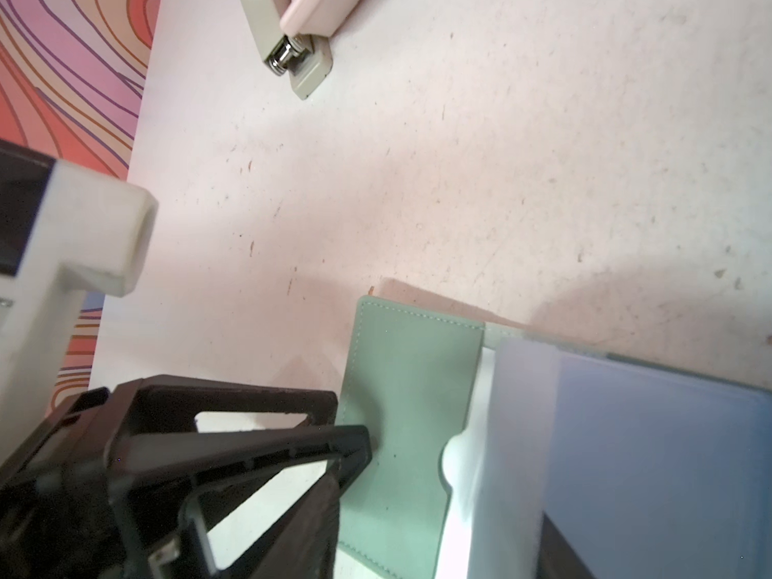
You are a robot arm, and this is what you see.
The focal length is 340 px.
Q: If the image were mirrored left to right before planning, on which side, left or right, would the sleeve at (650, 473) appear?
A: left
Q: If someone who confuses left with right were asked to point at the object on the left here, which would they point at, the stapler at (293, 57) or the sleeve at (650, 473)?
A: the sleeve
